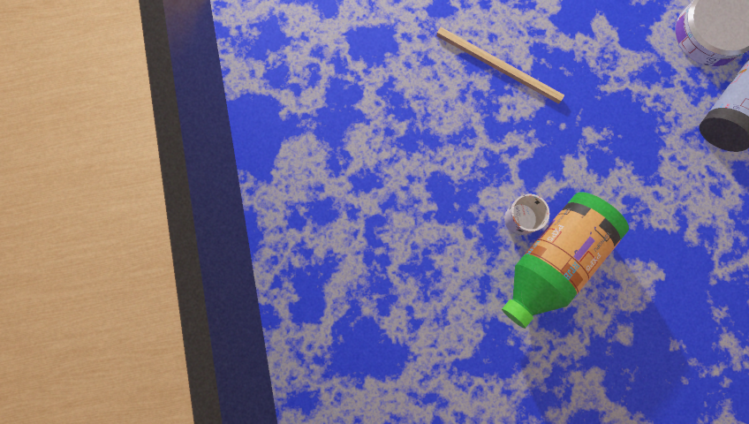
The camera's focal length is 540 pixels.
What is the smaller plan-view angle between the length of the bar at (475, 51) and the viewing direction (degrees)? approximately 58°
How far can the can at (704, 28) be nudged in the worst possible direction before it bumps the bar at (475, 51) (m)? approximately 0.16 m
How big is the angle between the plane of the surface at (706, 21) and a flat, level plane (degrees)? approximately 0°
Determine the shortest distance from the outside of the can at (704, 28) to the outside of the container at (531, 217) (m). approximately 0.27 m
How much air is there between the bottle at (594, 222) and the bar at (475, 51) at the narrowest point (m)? approximately 0.12 m
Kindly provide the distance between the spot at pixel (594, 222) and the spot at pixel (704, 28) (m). approximately 0.28 m
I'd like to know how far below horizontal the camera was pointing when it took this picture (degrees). approximately 79°
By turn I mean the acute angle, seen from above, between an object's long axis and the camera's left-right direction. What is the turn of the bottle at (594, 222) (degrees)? approximately 48°
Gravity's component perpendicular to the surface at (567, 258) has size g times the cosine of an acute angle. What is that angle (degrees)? approximately 5°
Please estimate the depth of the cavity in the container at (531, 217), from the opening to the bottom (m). approximately 0.04 m
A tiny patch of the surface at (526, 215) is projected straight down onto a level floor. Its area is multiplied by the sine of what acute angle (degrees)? approximately 90°
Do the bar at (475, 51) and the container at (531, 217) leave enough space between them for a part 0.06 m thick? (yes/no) yes
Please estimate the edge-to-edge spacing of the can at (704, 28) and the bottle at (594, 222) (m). approximately 0.23 m
